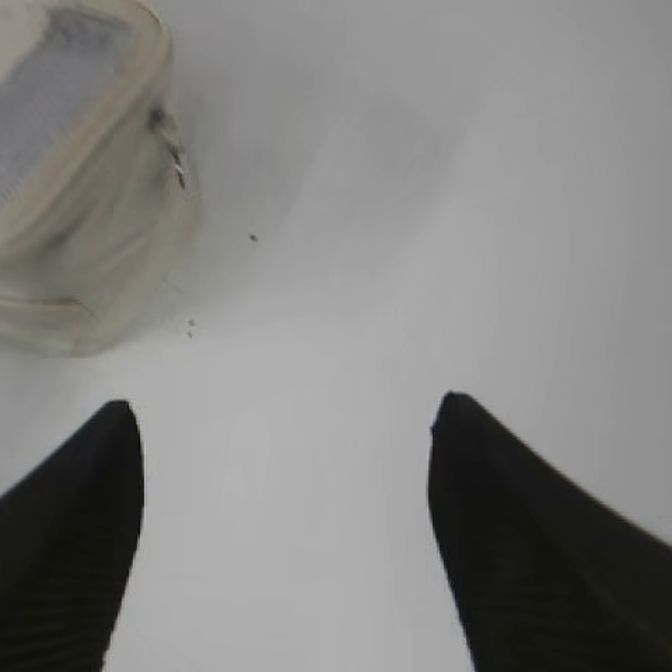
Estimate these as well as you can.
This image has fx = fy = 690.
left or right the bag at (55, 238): left
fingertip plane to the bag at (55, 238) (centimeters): 16.6
